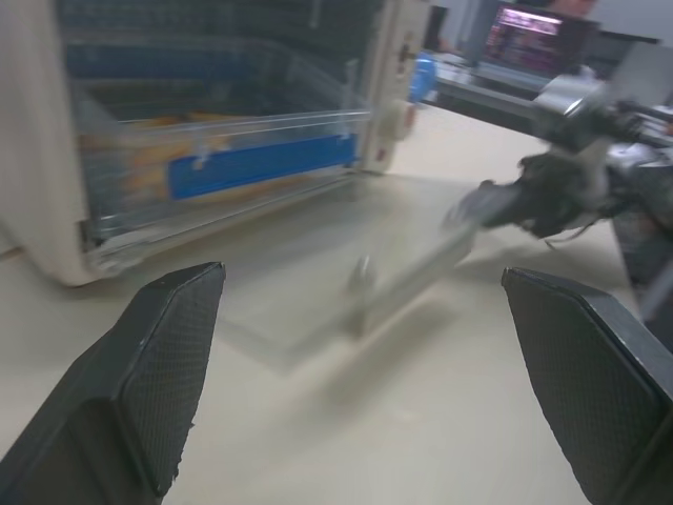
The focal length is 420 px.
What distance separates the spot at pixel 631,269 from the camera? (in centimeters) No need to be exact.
37 cm.
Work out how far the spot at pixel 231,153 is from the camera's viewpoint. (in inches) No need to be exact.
10 in.
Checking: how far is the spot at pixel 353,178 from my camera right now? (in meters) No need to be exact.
0.40 m.
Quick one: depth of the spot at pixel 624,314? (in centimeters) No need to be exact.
7 cm.
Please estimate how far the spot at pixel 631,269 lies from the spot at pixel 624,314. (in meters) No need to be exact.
0.37 m.
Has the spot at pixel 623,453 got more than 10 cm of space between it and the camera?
No.
